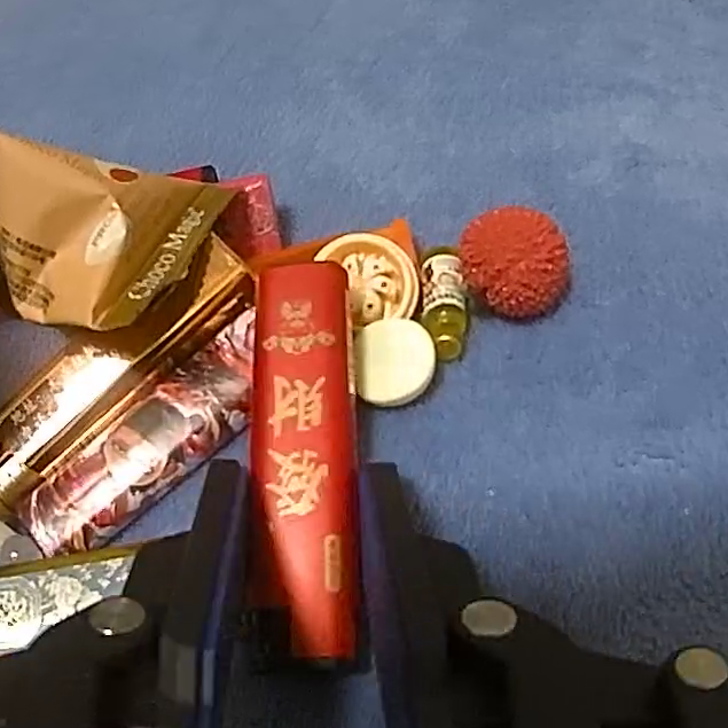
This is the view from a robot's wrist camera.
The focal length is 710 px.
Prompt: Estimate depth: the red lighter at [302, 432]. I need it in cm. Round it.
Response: 12

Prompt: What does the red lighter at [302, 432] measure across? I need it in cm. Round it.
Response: 2

